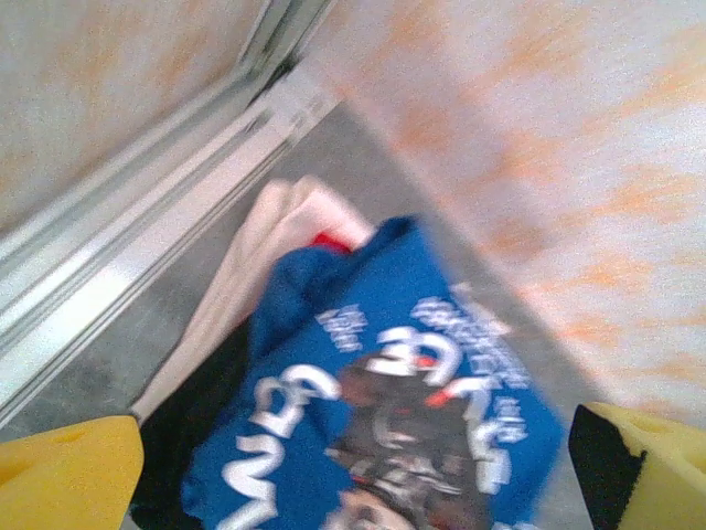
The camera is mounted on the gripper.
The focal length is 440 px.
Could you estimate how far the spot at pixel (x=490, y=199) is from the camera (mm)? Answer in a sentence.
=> Seen from the camera, the spot at pixel (x=490, y=199) lies at a depth of 410 millimetres.
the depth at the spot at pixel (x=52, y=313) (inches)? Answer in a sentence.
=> Along the camera's viewing axis, the spot at pixel (x=52, y=313) is 10.1 inches out.
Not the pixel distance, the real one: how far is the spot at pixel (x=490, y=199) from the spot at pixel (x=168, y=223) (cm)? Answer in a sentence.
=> The distance separating the spot at pixel (x=490, y=199) and the spot at pixel (x=168, y=223) is roughly 28.4 centimetres.
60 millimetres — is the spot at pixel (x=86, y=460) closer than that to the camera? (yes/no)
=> no
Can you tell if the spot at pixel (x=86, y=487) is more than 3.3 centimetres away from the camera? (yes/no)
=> yes
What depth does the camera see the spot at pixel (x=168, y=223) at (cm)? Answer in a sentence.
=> The camera sees the spot at pixel (x=168, y=223) at a depth of 30.2 centimetres.
